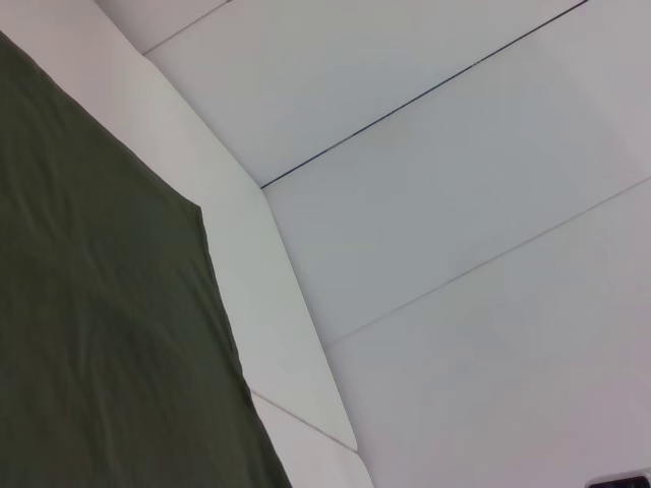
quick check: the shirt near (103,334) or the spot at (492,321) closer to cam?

Going with the shirt near (103,334).

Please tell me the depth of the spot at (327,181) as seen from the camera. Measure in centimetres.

Depth: 125.6 cm.

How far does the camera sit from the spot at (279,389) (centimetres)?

76.8 cm, roughly.

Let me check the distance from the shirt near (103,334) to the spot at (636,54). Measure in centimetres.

About 106.0 cm, straight-line.

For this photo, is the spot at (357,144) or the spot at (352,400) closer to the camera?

Looks like the spot at (352,400).

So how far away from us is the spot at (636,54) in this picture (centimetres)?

Maybe 111.4 cm.

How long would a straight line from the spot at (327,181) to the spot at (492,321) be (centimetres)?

Best guess: 44.6 cm.

